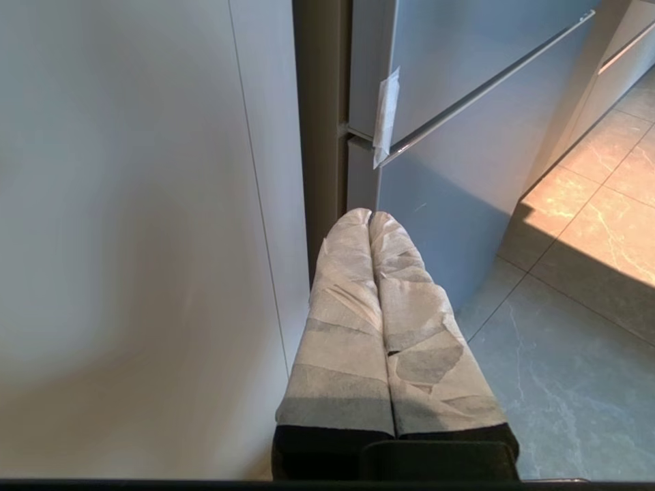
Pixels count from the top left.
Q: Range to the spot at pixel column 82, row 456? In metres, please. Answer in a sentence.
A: The depth is 0.51 m.
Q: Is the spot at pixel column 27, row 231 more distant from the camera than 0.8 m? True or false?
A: false
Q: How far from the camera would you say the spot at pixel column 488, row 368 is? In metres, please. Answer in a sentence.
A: The camera is 1.20 m from the spot at pixel column 488, row 368.
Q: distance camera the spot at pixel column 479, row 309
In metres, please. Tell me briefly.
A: Looks like 1.33 m.
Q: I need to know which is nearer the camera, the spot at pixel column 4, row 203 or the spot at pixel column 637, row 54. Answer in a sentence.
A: The spot at pixel column 4, row 203 is nearer.
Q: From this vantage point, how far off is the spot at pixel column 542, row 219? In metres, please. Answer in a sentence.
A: The camera is 1.58 m from the spot at pixel column 542, row 219.
